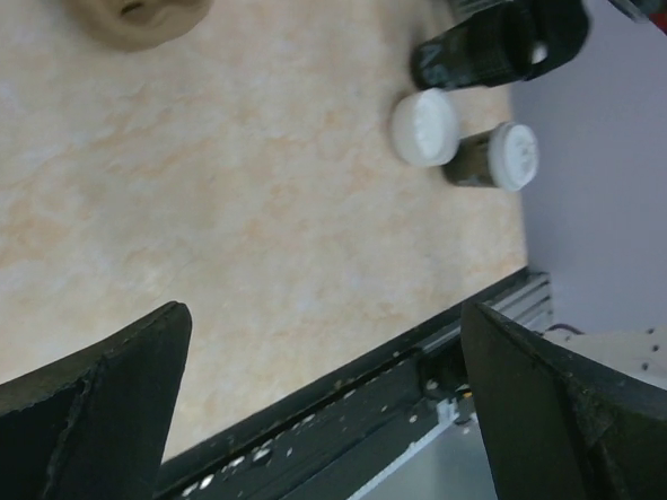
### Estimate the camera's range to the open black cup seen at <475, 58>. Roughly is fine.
56 centimeters

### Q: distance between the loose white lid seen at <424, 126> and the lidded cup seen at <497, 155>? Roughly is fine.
10 centimeters

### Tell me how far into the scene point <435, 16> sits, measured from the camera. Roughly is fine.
68 centimeters

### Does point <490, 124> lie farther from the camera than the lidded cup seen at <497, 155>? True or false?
True

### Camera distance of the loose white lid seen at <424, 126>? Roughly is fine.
59 centimeters

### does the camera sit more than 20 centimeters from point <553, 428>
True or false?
False

